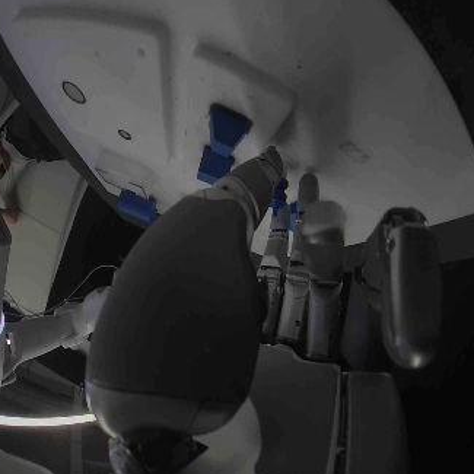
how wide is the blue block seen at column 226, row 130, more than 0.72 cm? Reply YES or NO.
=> YES.
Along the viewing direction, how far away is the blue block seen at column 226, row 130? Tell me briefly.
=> 9.9 cm from the camera.
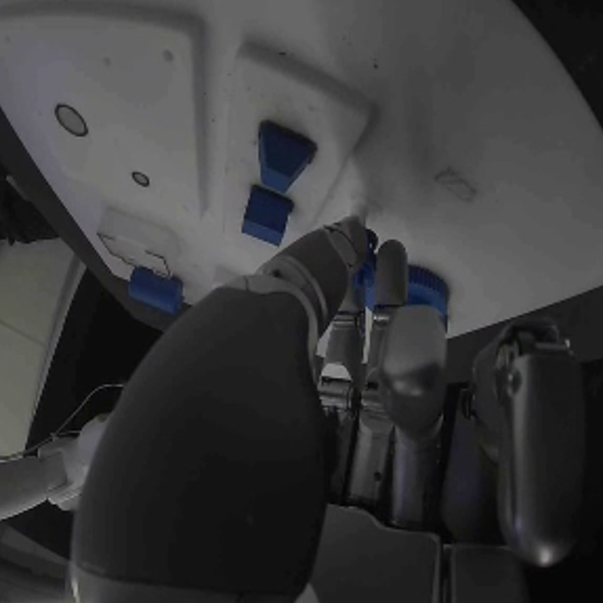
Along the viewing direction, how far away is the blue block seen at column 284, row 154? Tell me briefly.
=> 10.4 cm from the camera.
